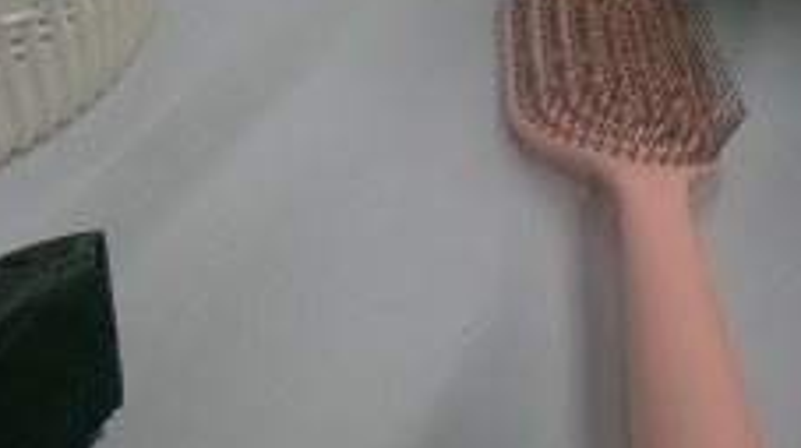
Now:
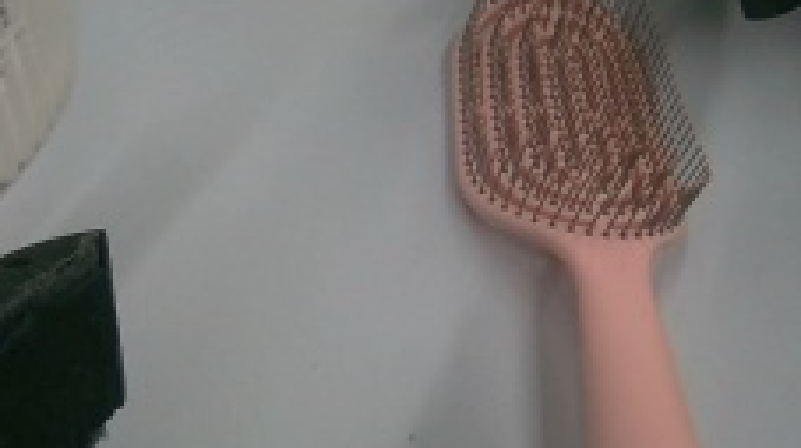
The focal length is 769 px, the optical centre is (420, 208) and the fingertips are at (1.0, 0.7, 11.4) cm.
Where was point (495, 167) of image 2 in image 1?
[544, 102]
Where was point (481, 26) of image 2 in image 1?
out of view
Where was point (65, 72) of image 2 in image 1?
[154, 0]
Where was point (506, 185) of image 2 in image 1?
[554, 116]
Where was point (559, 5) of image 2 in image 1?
out of view
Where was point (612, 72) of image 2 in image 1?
[654, 25]
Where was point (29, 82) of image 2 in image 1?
out of view
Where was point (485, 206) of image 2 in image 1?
[534, 134]
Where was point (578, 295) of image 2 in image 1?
[620, 217]
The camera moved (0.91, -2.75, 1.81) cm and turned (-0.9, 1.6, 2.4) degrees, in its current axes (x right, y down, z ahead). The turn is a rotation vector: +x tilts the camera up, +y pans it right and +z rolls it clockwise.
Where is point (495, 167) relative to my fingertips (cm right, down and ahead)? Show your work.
Match in image 1: (544, 102)
Lens distortion: small
With the camera's turn undone = (544, 102) rotated by (0.9, -1.6, -2.4) degrees = (518, 85)
Shift in y = 85 − 167 = -82 px
Pixels from centre = 85 − 208 = -123 px
Depth = (focal length × move down − pixels from centre × move ahead) / shift = (769 × (-2.75) − (-123) × 1.81) / (-82) = (-2114.75 − (-222.63)) / (-82) = -1892.12 / (-82) = 23.1 cm
Right of the camera = (x − centre x) × depth / focal length = (495 − 420) × 23.1 / 769 = 2.3 cm
Down from the camera = (y − centre y) × depth / focal length = (167 − 208) × 23.1 / 769 = -1.2 cm
From the fingertips = (right, down, depth) − fingertips = (2.3, -1.2, 23.1) − (1.0, 0.7, 11.4) = (1.3, -1.9, 11.7) cm
If I closed now, would that point be between the fingertips? no
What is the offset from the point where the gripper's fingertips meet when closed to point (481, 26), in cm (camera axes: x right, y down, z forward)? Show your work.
Match in image 1: out of view, so can't triangulate
Depth by eye ≈ 27.2 cm
Right of the camera = (x − centre x) × depth / focal length = (481 − 420) × 27.2 / 769 = 2.2 cm
Down from the camera = (y − centre y) × depth / focal length = (26 − 208) × 27.2 / 769 = -6.4 cm
From the fingertips = (right, down, depth) − fingertips = (2.2, -6.4, 27.2) − (1.0, 0.7, 11.4) = (1.2, -7.1, 15.8) cm
If I closed now, would that point be between the fingertips? no
